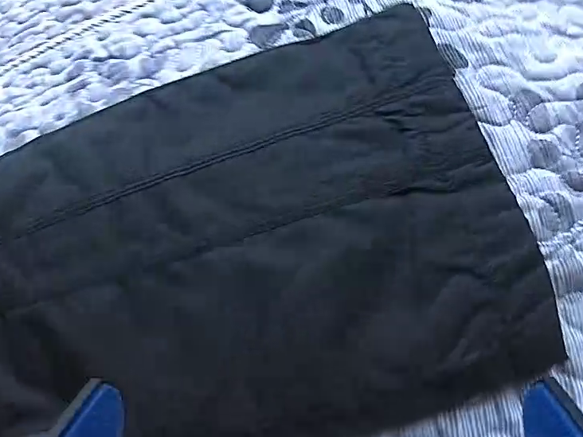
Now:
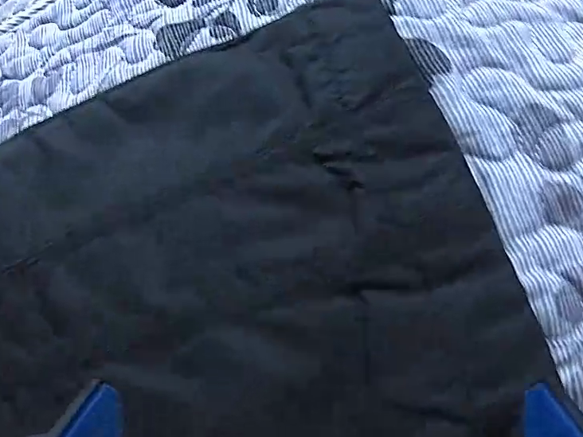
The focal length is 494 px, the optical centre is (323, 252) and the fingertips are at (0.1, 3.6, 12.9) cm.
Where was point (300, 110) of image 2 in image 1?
[365, 84]
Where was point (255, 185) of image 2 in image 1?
[332, 130]
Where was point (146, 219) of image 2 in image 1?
[251, 151]
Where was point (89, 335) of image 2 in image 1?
[204, 231]
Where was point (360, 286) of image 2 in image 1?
[407, 189]
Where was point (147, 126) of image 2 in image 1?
[250, 92]
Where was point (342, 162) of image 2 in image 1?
[396, 116]
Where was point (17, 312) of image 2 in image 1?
[136, 220]
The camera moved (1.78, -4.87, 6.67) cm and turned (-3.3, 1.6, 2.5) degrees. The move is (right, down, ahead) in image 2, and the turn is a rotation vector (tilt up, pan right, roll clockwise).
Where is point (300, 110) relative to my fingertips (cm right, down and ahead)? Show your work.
In image 1: (365, 84)
Lens distortion: too large to triangulate
Depth by eye ~ 15.7 cm
Right of the camera ~ -0.8 cm
Down from the camera ~ -4.7 cm
From the fingertips = (right, down, depth) - fingertips = (-0.8, -4.7, 15.7) - (0.1, 3.6, 12.9) = (-0.9, -8.3, 2.8) cm
Is that point where the fingertips would close? no
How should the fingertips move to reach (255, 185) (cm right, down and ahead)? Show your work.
In image 1: (332, 130)
Lens distortion: small
Corrected for the turn = (332, 130) rotated by (3.3, -1.6, -2.5) degrees = (312, 99)
Shift in y = 99 - 185 = -86 px
Pixels from centre = 99 - 252 = -153 px
Depth = (focal length * move down - pixels from centre * move ahead) / shift = (494 * (-4.87) - (-153) * 6.67) / (-86) = (-2405.78 - (-1020.51)) / (-86) = -1385.27 / (-86) = 16.1 cm
Right of the camera = (x - centre x) * depth / focal length = (255 - 323) * 16.1 / 494 = -2.2 cm
Down from the camera = (y - centre y) * depth / focal length = (185 - 252) * 16.1 / 494 = -2.2 cm
From the fingertips = (right, down, depth) - fingertips = (-2.2, -2.2, 16.1) - (0.1, 3.6, 12.9) = (-2.3, -5.8, 3.2) cm
Is that point where the fingertips would close? no
